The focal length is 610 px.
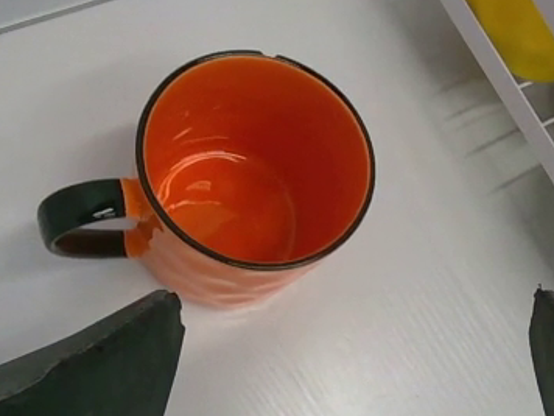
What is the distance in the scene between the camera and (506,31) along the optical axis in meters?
0.310

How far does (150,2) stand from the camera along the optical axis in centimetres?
33.2

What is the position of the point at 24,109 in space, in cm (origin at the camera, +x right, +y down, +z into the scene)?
(-11.4, -4.4, 29.6)

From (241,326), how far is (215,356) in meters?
0.018

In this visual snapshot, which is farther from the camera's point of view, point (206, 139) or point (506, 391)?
point (506, 391)

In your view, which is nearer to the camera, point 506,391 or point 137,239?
point 137,239

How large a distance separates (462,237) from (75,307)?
0.669ft

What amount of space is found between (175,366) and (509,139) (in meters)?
0.292

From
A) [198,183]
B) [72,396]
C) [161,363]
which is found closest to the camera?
[72,396]

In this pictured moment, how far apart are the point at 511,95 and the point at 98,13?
217 millimetres

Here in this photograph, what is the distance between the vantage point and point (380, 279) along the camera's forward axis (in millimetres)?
315

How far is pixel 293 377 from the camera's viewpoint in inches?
11.27

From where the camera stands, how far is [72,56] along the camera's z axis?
0.311 meters

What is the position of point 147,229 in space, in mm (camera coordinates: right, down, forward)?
(-47, 8, 231)

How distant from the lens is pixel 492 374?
1.031 ft

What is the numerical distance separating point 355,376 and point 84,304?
0.129 metres

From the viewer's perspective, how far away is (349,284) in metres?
0.310

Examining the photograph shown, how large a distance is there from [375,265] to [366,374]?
5.7cm

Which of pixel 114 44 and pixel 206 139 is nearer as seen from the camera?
pixel 206 139

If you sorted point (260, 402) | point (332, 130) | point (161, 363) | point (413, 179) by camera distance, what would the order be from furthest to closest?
1. point (413, 179)
2. point (260, 402)
3. point (332, 130)
4. point (161, 363)

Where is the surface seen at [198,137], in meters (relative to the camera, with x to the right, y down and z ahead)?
(-0.035, -0.031, 0.283)

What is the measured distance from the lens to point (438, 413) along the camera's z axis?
0.299 metres

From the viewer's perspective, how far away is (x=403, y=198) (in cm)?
33.5
